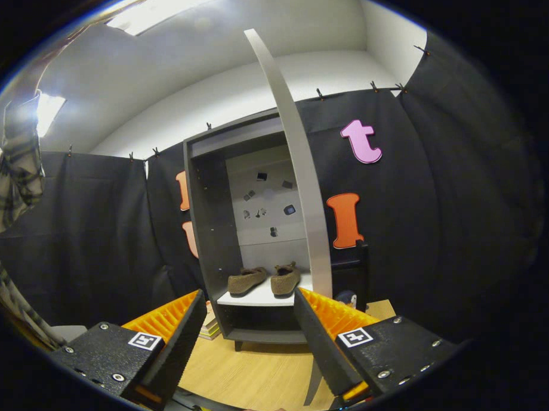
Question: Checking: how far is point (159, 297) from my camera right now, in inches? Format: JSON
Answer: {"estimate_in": 40.0}

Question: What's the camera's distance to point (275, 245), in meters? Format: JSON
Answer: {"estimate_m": 0.767}

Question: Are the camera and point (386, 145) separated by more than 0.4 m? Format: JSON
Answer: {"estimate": true}

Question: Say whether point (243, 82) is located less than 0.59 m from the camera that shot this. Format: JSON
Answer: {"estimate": false}

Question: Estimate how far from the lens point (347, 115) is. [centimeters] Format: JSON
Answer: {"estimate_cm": 95.2}

